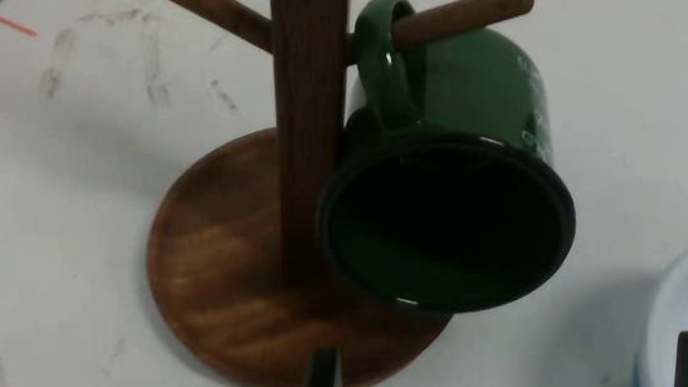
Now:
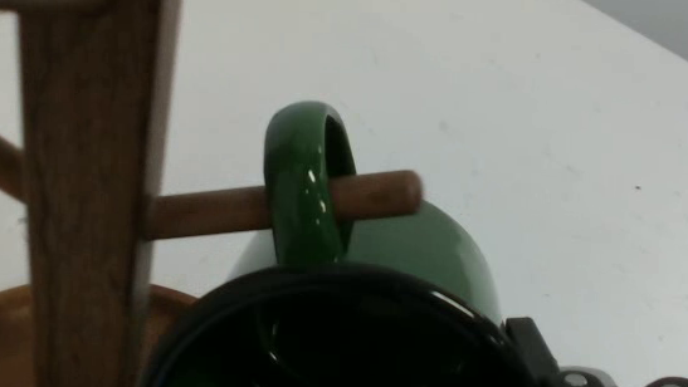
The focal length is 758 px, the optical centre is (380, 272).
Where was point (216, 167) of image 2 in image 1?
hidden
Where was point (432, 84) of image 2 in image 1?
out of view
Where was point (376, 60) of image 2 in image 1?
out of view
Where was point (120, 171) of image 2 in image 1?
[332, 14]
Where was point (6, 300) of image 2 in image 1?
[228, 152]
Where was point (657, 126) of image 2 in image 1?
out of view
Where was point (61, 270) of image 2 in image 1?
[296, 95]
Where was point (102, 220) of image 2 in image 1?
[322, 52]
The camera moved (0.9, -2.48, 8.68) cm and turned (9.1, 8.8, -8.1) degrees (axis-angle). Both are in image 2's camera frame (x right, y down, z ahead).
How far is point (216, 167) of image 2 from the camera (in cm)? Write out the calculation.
Same point in image 1: hidden, so can't triangulate
Depth by eye ≈ 36.8 cm
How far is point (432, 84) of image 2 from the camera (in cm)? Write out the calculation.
Same point in image 1: out of view, so can't triangulate
Depth by eye ≈ 47.4 cm
